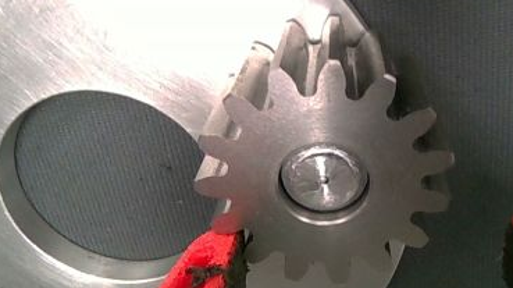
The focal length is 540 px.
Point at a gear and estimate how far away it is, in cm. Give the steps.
Location: (312, 166)
Edge pixels: (243, 67), (390, 256)
Size in pixels = sqrt((390 - 243)^2 + (256 - 67)^2) = 239 px
Actual size: about 4.0 cm
Depth = focal length * actual size / size in pixels = 540 * 4.0 / 239 = 9.0 cm
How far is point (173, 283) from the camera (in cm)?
7.7
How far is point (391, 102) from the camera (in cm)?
8.3
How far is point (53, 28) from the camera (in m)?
0.104
